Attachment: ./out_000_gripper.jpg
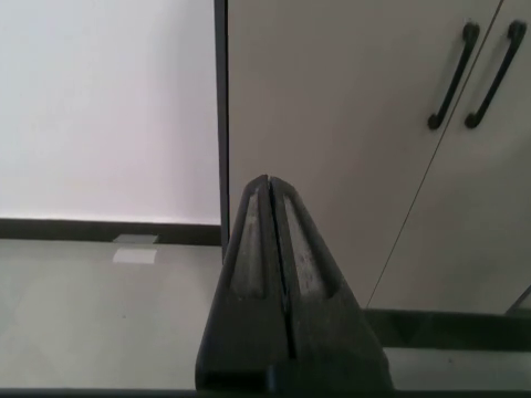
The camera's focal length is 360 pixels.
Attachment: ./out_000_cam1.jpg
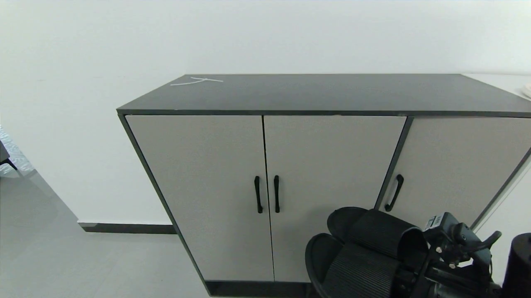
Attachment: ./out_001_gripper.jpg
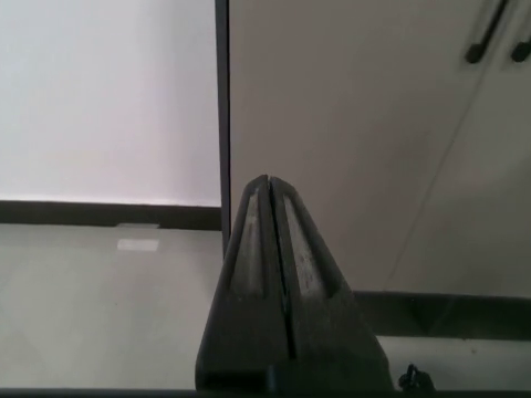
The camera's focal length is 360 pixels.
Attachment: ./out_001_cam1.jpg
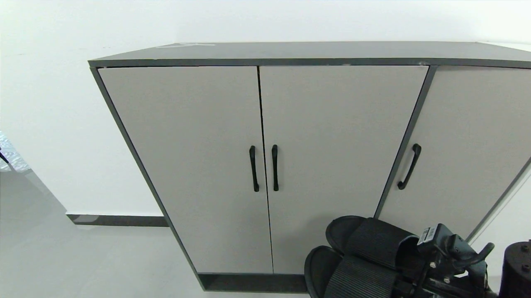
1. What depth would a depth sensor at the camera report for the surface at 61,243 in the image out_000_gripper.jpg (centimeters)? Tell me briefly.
Roughly 47.1 centimeters.
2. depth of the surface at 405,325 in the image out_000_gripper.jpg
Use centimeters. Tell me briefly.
About 41.6 centimeters.
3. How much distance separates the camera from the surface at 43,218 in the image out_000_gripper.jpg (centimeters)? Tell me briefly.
About 45.0 centimeters from the camera.
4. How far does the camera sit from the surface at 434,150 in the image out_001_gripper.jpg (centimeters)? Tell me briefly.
Estimated at 25.5 centimeters.
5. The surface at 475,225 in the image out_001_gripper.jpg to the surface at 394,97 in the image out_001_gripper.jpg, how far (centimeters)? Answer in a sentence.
I'd say 13.5 centimeters.
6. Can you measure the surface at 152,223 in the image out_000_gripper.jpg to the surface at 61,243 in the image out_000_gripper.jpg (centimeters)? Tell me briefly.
Looks like 13.5 centimeters.
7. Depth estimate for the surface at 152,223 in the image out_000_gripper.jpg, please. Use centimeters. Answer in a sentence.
It's 45.7 centimeters away.
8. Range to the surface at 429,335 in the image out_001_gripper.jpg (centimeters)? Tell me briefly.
Somewhere near 37.2 centimeters.
